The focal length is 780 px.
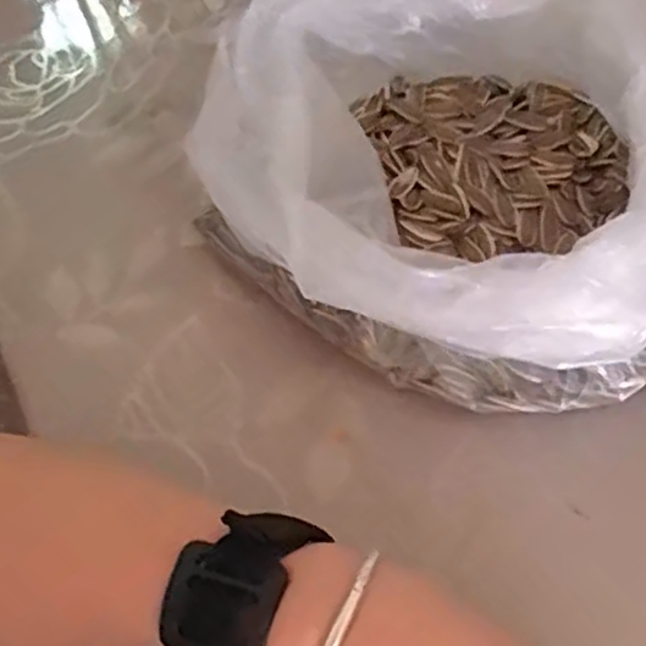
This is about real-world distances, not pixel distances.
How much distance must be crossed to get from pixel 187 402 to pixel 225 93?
0.450 feet

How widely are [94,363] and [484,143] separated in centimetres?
21.5

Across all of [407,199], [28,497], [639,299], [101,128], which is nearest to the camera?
[639,299]

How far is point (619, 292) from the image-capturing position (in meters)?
0.269

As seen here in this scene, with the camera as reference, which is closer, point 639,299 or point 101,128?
point 639,299

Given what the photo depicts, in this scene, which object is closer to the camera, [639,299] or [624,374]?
[639,299]

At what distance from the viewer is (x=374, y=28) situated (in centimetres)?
36.0

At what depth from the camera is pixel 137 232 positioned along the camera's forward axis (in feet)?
1.382

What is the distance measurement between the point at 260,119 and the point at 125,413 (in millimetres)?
146

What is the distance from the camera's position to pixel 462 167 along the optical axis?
14.37 inches

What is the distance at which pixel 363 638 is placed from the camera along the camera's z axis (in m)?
0.220

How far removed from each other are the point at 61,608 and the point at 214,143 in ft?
0.670

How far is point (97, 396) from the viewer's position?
37.2cm

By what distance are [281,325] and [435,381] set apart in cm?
8.1

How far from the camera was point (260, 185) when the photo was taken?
1.004ft

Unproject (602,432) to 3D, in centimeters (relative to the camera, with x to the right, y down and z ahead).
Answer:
(12.3, 4.8, 33.3)

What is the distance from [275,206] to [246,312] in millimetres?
95

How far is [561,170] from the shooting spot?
1.216 ft

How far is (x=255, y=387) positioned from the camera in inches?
14.24

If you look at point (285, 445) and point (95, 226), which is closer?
point (285, 445)

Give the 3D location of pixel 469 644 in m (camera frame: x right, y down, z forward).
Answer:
(0.043, 0.094, 0.224)

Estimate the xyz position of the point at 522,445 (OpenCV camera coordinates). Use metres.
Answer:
(0.085, 0.052, 0.326)

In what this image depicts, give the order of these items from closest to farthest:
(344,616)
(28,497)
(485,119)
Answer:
1. (344,616)
2. (28,497)
3. (485,119)
